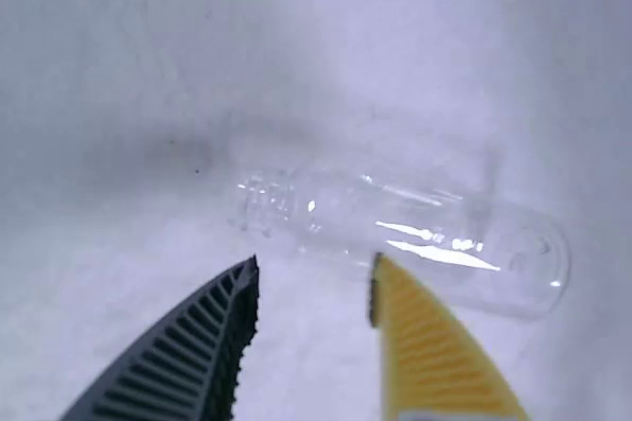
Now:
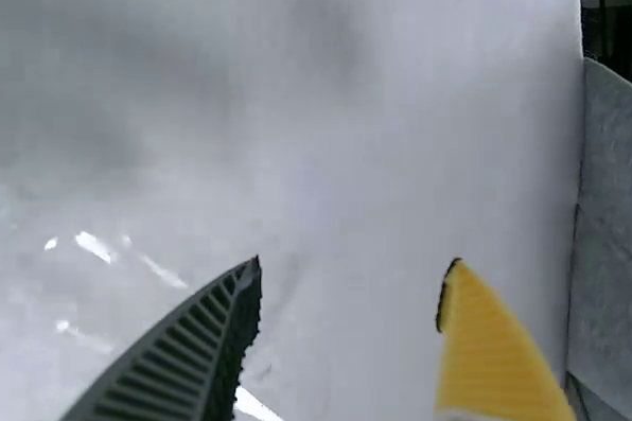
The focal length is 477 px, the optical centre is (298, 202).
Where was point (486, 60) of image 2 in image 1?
out of view
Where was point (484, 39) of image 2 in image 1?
out of view
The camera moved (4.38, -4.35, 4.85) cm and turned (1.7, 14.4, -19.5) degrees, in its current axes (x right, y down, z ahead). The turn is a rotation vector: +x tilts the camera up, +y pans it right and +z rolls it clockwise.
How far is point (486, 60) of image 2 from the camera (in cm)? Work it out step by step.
Same point in image 1: out of view, so can't triangulate
Estimated depth ≈ 24.1 cm
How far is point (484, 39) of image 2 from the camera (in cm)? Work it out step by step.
Same point in image 1: out of view, so can't triangulate
Estimated depth ≈ 23.6 cm
